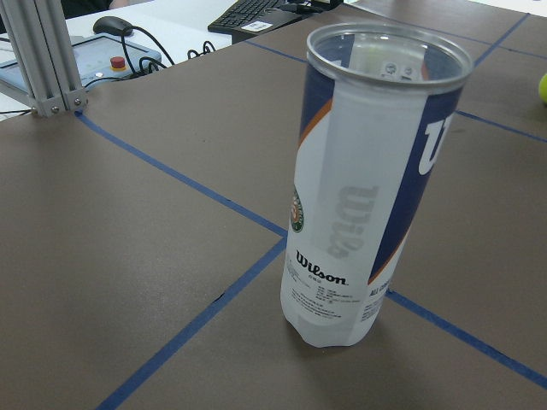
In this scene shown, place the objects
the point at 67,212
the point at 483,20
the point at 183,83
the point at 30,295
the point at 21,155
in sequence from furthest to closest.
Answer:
the point at 483,20 → the point at 183,83 → the point at 21,155 → the point at 67,212 → the point at 30,295

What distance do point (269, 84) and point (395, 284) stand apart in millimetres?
426

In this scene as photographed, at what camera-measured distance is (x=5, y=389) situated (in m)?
0.26

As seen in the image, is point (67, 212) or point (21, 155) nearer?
point (67, 212)

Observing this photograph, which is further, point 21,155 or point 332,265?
point 21,155

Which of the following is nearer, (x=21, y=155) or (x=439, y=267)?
(x=439, y=267)

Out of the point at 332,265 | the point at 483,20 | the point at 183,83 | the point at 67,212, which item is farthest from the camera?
the point at 483,20

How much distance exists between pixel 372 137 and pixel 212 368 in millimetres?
201

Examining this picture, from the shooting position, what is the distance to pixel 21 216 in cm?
38.7

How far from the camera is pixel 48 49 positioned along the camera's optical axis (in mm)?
490

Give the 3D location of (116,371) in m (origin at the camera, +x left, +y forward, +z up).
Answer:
(0.110, 0.276, -0.115)

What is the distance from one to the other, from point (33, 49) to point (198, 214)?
11.86 inches

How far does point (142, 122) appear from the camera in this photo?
1.757ft

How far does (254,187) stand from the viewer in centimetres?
44.3

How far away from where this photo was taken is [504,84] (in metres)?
0.71

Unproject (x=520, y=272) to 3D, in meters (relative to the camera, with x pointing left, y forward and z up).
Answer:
(-0.230, 0.368, -0.062)

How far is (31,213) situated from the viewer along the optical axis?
39.2cm

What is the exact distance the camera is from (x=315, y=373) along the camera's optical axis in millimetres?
284

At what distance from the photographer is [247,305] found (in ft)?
1.06

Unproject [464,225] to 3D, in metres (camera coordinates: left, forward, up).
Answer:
(-0.199, 0.414, -0.020)

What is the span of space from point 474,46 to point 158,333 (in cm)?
89.8

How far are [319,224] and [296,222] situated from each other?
0.071 feet

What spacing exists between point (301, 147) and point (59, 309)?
0.24 m
